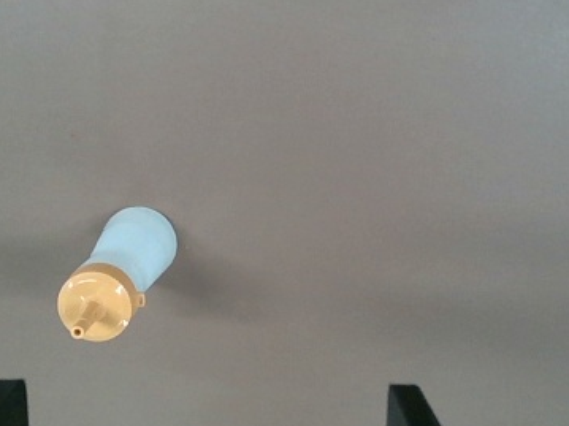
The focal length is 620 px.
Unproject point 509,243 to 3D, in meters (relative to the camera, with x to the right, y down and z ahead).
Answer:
(0.210, 0.027, 0.587)

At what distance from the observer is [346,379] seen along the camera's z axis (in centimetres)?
61.9

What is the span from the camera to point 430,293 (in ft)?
1.962

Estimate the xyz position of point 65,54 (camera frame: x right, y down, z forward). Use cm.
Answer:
(-19.7, -14.3, 53.4)

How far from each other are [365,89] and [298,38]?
0.245ft

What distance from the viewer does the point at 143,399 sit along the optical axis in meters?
0.622

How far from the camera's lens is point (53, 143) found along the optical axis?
55.5 centimetres

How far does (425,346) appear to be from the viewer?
61.2 cm

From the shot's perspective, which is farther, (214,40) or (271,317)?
(271,317)

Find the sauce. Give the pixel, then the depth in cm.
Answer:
[118, 274], 43.4 cm

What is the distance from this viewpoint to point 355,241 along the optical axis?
583mm

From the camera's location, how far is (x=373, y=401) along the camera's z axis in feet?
2.054

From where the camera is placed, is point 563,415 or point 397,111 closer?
point 397,111

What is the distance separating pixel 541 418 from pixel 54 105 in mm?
562

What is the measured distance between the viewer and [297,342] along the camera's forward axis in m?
0.609

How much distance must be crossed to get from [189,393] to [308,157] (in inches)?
10.46

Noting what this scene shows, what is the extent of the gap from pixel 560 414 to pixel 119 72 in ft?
1.774
